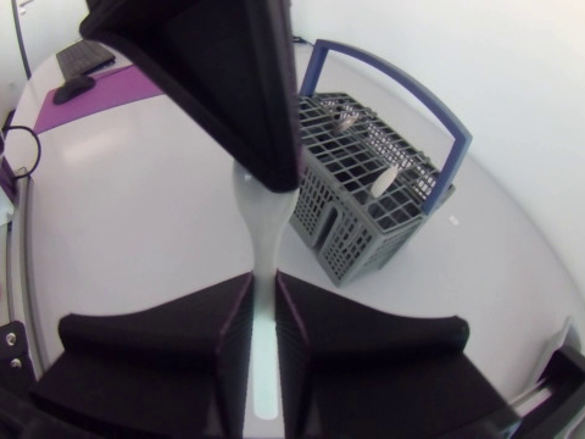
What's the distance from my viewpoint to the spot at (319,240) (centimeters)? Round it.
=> 32 cm
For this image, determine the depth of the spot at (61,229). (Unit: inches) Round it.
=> 11 in
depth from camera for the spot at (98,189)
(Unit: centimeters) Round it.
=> 34 cm
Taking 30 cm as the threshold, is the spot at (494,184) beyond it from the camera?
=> yep
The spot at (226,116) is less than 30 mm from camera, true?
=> nope
